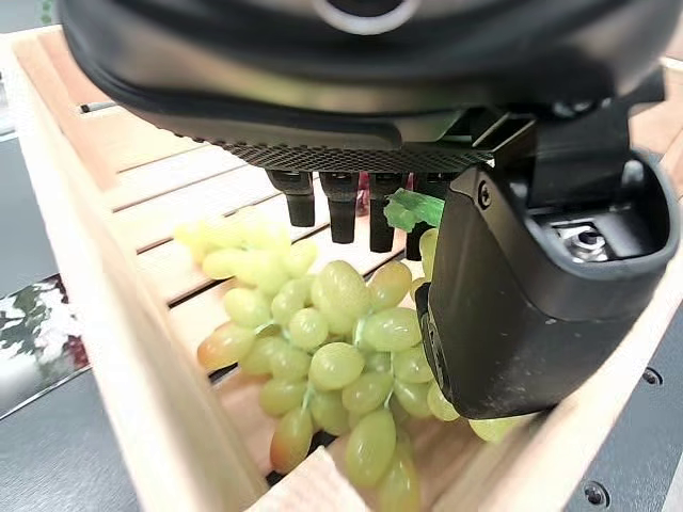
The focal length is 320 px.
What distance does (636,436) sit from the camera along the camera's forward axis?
17.4 centimetres

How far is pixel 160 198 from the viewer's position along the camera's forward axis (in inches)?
10.72

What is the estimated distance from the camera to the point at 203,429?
11.1 cm

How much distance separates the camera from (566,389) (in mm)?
75

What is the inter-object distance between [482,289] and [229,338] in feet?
0.468

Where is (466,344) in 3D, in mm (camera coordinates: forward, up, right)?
(81, -19, 27)

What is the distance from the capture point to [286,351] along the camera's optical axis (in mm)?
163

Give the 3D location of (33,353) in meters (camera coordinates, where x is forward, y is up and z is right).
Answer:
(0.196, -0.053, -0.198)

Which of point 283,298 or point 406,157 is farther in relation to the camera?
point 283,298

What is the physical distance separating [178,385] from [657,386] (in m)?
0.253

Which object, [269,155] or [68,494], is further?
[68,494]

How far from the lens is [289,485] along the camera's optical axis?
0.081 metres

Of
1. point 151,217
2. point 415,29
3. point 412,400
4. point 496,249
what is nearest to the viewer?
point 415,29

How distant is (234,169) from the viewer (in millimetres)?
309

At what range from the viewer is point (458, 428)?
160 mm

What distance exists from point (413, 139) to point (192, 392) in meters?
0.127

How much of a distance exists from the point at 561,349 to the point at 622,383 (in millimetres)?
45

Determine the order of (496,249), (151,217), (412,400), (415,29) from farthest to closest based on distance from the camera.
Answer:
(151,217) > (412,400) > (496,249) > (415,29)

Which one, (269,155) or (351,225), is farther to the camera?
(351,225)

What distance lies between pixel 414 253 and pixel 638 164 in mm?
97

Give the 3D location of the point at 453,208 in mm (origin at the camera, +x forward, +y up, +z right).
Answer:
(81, 15, 23)

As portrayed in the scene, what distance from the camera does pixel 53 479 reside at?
0.497 ft

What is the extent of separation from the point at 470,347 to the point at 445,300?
0.047ft
